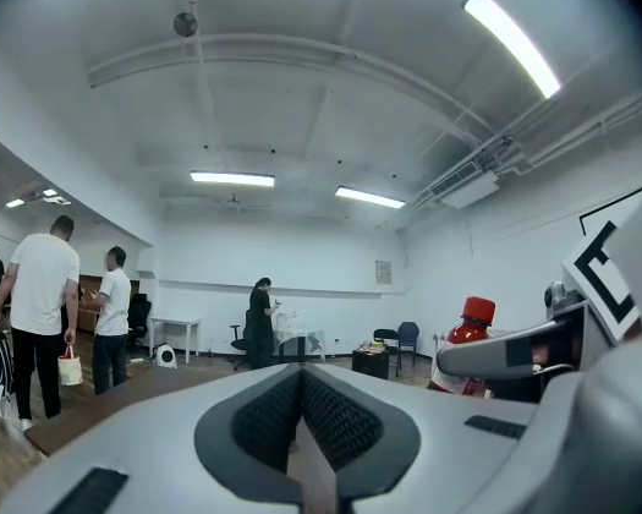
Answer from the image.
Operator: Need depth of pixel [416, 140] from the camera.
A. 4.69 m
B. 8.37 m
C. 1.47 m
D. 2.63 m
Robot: D. 2.63 m
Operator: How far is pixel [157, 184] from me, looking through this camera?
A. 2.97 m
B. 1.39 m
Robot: A. 2.97 m
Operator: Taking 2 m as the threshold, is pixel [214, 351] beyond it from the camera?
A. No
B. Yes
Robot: B. Yes
